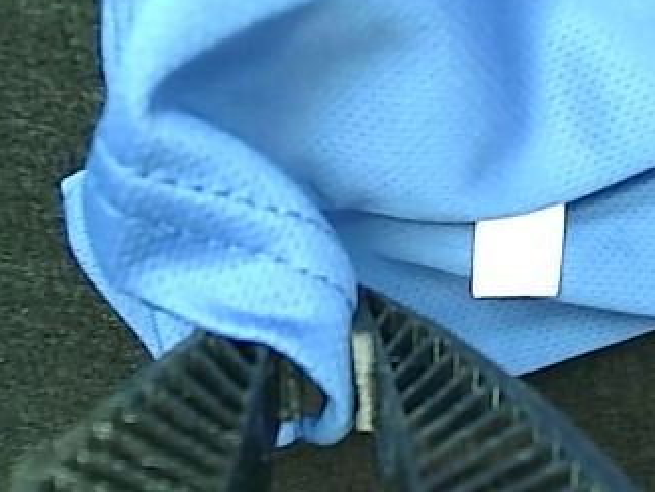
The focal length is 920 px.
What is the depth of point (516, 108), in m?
0.144
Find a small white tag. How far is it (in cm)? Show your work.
Location: (514, 260)
Edges: (472, 251), (563, 251)
Size in pixels = 563 - 472 = 91 px
True size: about 1.5 cm
Distance = focal length * true size / size in pixels = 920 * 1.5 / 91 = 15.2 cm
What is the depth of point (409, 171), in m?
0.141
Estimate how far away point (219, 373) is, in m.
0.107
